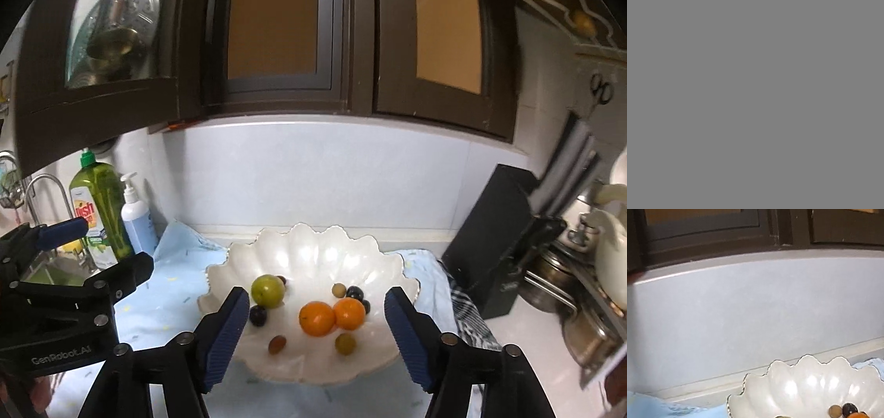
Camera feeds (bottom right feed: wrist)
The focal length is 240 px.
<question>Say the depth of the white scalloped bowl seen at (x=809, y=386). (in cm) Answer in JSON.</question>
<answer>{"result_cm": 40.5}</answer>
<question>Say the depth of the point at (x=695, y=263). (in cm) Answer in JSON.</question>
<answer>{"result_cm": 36.8}</answer>
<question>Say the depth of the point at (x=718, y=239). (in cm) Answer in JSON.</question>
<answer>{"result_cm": 47.7}</answer>
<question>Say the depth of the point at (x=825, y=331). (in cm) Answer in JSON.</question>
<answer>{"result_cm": 45.2}</answer>
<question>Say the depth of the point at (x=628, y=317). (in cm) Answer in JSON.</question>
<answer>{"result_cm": 32.2}</answer>
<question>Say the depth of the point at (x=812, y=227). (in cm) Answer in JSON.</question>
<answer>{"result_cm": 45.5}</answer>
